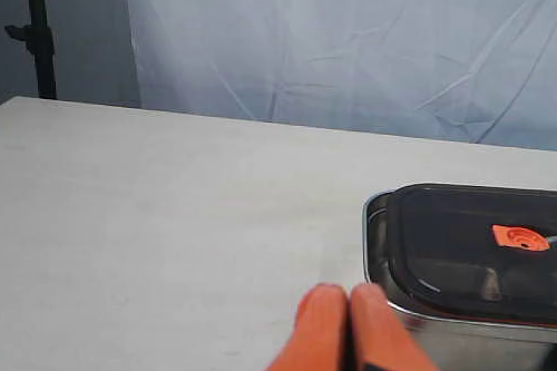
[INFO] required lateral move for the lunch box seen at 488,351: right
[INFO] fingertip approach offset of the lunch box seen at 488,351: 0.182 m
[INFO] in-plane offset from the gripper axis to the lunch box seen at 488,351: right 0.089 m / down 0.147 m
